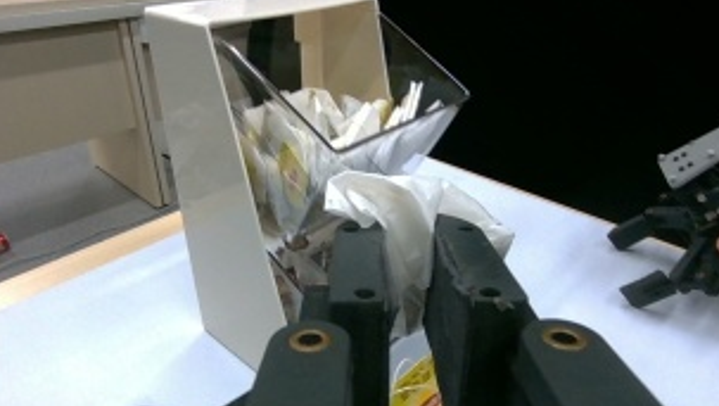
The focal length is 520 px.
**Please determine whether the spot at (387, 198) is closer to the camera than the spot at (198, 316).**
yes

**Work out which of the tea bag near (399, 214) and the spot at (471, 373) is closer to the camera.**
the spot at (471, 373)

**what's the real distance the spot at (119, 108) to the spot at (122, 48)**
18.8 centimeters

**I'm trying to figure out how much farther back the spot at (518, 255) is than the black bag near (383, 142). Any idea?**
I don't see a black bag.

